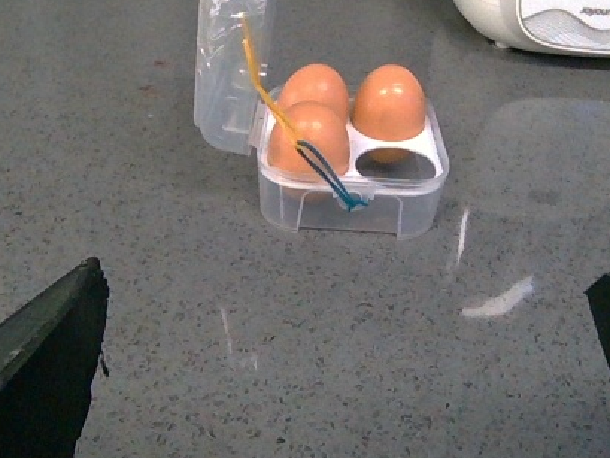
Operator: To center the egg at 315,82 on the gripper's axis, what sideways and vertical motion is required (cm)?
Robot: right: 0.2 centimeters, down: 6.1 centimeters
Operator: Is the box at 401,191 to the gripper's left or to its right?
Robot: right
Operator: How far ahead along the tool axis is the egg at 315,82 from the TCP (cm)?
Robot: 22.7 centimeters
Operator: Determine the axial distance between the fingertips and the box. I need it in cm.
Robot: 16.6 centimeters
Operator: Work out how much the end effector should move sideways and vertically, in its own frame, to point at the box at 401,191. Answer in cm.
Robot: right: 4.3 centimeters, down: 9.2 centimeters
